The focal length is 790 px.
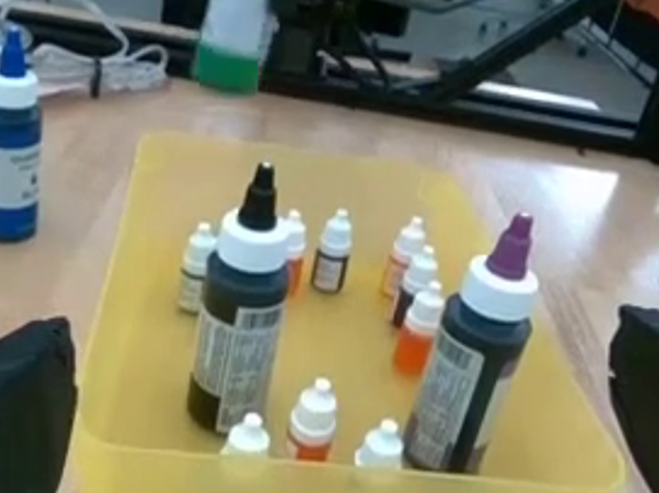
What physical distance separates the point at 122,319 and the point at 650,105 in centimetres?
59.0

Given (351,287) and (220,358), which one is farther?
(351,287)

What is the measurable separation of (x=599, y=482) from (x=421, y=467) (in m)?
0.080

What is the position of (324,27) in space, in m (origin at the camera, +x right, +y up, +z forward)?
(-0.006, 0.211, 0.751)

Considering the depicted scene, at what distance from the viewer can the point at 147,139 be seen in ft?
1.439

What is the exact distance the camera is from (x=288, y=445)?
1.135ft

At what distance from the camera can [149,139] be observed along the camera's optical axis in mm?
439

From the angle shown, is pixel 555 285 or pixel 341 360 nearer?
pixel 341 360

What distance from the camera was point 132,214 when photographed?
0.403 m

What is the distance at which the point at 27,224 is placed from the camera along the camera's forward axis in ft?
1.422

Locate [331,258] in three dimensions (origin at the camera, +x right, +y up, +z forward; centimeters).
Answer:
(0.0, -0.6, 44.4)

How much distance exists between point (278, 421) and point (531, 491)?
131 mm

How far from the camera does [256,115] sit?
0.688m

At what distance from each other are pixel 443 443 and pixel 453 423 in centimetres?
1.2

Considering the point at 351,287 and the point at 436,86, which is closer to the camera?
the point at 351,287

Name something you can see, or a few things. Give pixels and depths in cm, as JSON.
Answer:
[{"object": "black cap", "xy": [258, 200], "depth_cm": 29.4}, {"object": "blue bottle", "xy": [8, 137], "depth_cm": 40.2}, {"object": "purple cap", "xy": [511, 251], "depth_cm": 29.3}]

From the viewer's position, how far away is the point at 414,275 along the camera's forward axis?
0.424 meters

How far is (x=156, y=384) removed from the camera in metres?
0.361
